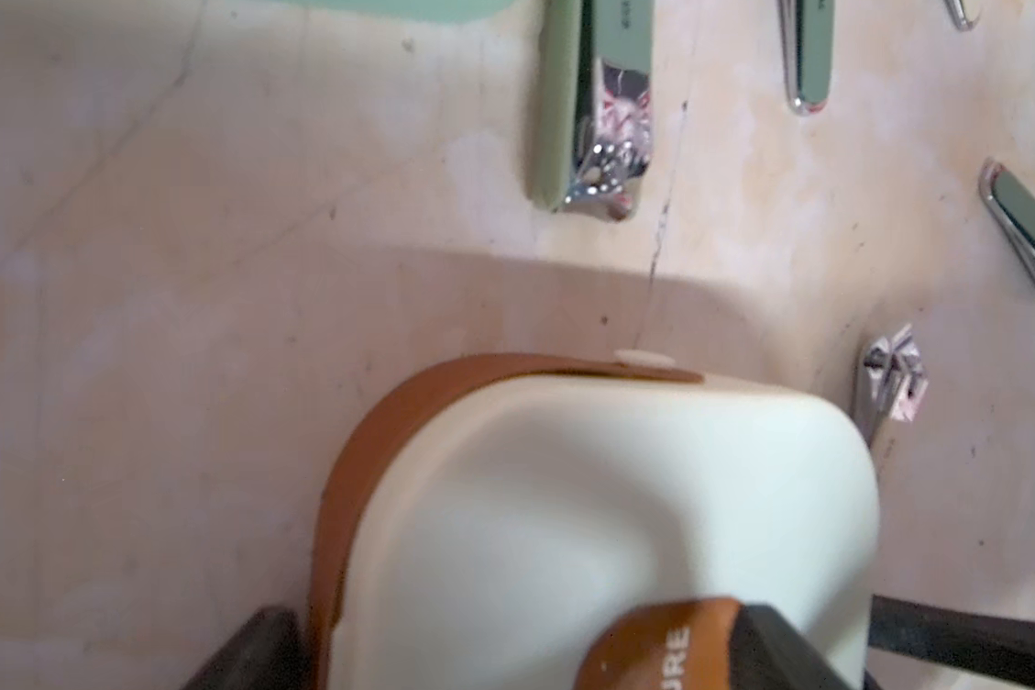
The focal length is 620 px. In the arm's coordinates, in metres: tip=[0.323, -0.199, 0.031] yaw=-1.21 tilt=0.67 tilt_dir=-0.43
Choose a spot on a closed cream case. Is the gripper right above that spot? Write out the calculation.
Closed cream case: at (577, 509)
Spot straight below the gripper: (507, 639)
Error right in the picture ≈ 0.006 m
Error up in the picture ≈ 0.021 m
Picture right, in the arm's axes = (cos(yaw), sin(yaw)) = (cos(-1.21), sin(-1.21)) = (0.353, -0.936)
Picture up, in the arm's axes = (-sin(yaw), cos(yaw)) = (0.936, 0.353)
Move = error right × picture right + error up × picture up = 0.006 × (0.353, -0.936) + 0.021 × (0.936, 0.353) = (0.022, 0.002) m
Goal = tip + move = (0.323, -0.199) + (0.022, 0.002) = (0.345, -0.197) m
Length of the move = √(0.022² + 0.002²) = 0.022 m
Lined up (within 0.02 m)? 0.022 ≥ 0.02, so no
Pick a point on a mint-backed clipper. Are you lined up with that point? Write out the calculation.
Mint-backed clipper: at (613, 61)
Spot straight below the gripper: (507, 639)
Error right in the picture ≈ 0.023 m
Error up in the picture ≈ 0.087 m
Picture right, in the arm's axes = (cos(yaw), sin(yaw)) = (cos(-1.21), sin(-1.21)) = (0.353, -0.936)
Picture up, in the arm's axes = (-sin(yaw), cos(yaw)) = (0.936, 0.353)
Move = error right × picture right + error up × picture up = 0.023 × (0.353, -0.936) + 0.087 × (0.936, 0.353) = (0.090, 0.009) m
Goal = tip + move = (0.323, -0.199) + (0.090, 0.009) = (0.413, -0.190) m
Length of the move = √(0.090² + 0.009²) = 0.090 m
Lined up (within 0.02 m)? 0.090 ≥ 0.02, so no
